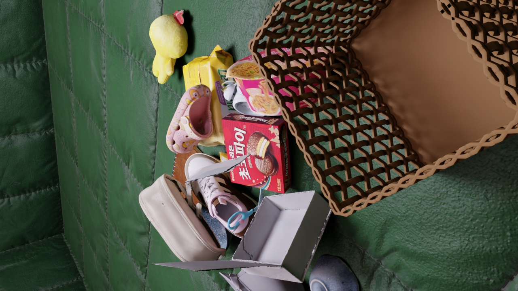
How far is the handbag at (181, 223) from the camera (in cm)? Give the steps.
Edge pixels: (159, 176), (215, 260)
Actual size ≈ 24.6 cm
Size in pixels = √((215 − 159)² + (260 − 176)²) = 101 px
Focal length ≈ 370 px
Distance from the camera = focal length × actual size / size in pixels = 370 × 24.6 / 101 = 90.1 cm
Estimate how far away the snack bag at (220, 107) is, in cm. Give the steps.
Edge pixels: (210, 54), (223, 145)
Actual size ≈ 22.7 cm
Size in pixels = √((223 − 210)² + (145 − 54)²) = 92 px
Distance from the camera = focal length × actual size / size in pixels = 370 × 22.7 / 92 = 91.3 cm
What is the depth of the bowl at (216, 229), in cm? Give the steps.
Edge pixels: (202, 205), (227, 248)
Actual size ≈ 13.3 cm
Size in pixels = √((227 − 202)² + (248 − 205)²) = 50 px
Distance from the camera = focal length × actual size / size in pixels = 370 × 13.3 / 50 = 98.4 cm
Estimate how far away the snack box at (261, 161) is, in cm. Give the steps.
Edge pixels: (256, 116), (256, 187)
Actual size ≈ 15.0 cm
Size in pixels = 187 − 116 = 71 px
Distance from the camera = focal length × actual size / size in pixels = 370 × 15.0 / 71 = 78.2 cm
